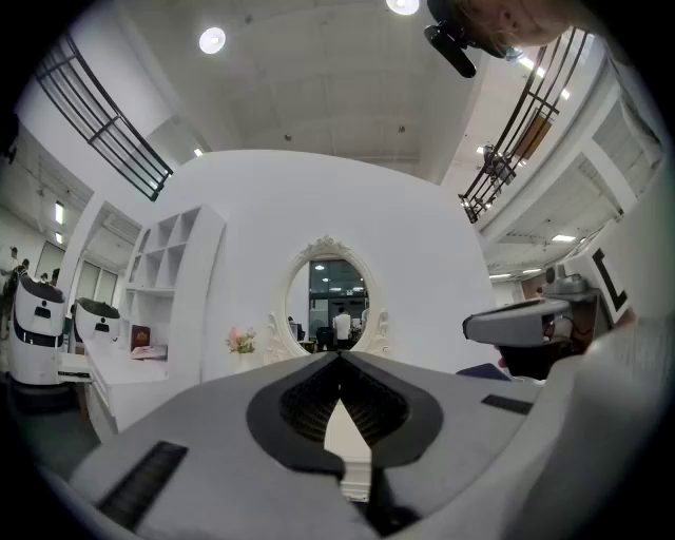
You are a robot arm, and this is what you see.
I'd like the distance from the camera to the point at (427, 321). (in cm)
77.1 cm

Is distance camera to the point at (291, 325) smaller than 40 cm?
no

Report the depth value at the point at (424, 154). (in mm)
3886 mm

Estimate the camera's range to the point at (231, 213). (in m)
1.183 m

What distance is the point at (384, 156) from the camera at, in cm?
423.1 cm

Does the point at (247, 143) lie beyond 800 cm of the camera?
no

